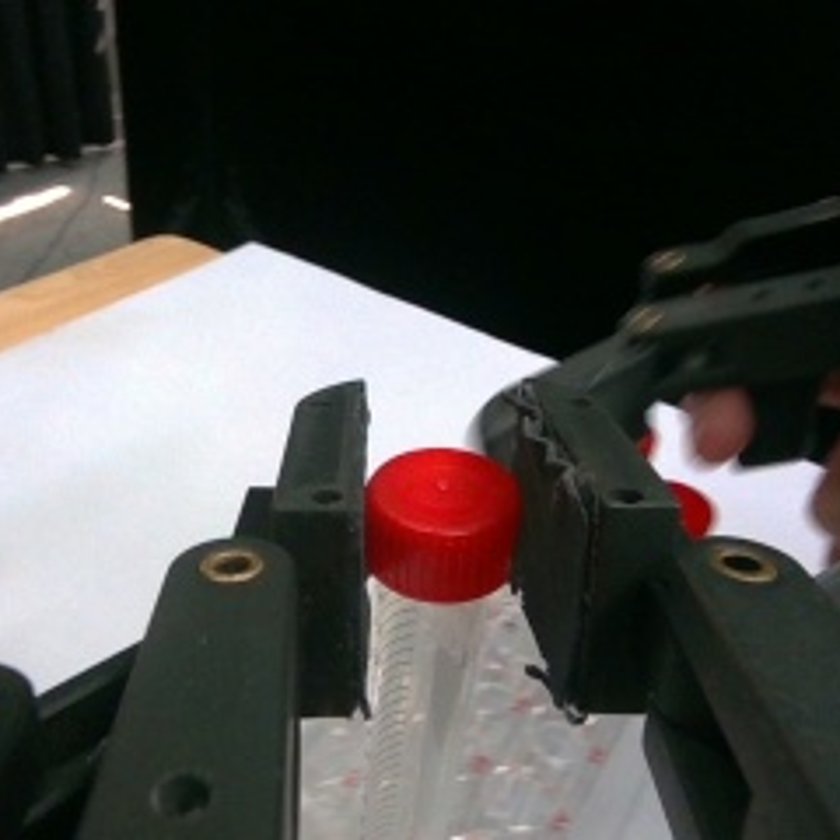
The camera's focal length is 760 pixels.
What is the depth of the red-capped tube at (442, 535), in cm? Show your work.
Real size ≈ 1.8 cm
Endpoints: (442, 449), (442, 603)
Apparent size = 603 − 449 = 154 px
Distance = focal length × real size / apparent size = 760 × 1.8 / 154 = 8.9 cm
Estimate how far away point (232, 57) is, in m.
1.40
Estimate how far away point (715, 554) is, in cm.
7.0
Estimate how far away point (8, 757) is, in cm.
5.3
